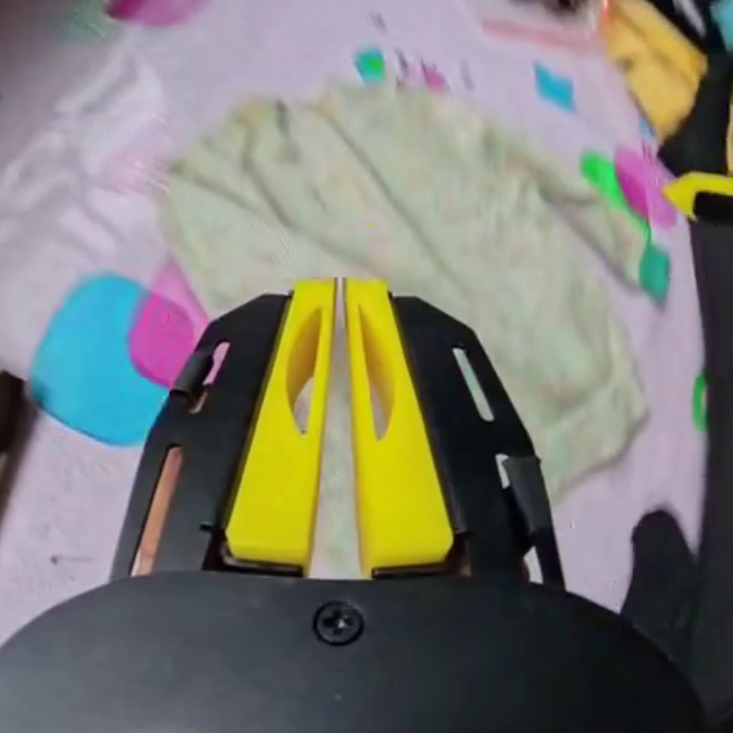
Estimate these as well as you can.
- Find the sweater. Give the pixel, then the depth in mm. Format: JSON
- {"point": [412, 215], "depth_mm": 417}
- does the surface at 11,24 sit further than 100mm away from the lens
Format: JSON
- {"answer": true}
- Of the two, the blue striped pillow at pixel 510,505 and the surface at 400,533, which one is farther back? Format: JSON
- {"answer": null}
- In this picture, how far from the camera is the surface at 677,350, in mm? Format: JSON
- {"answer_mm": 487}
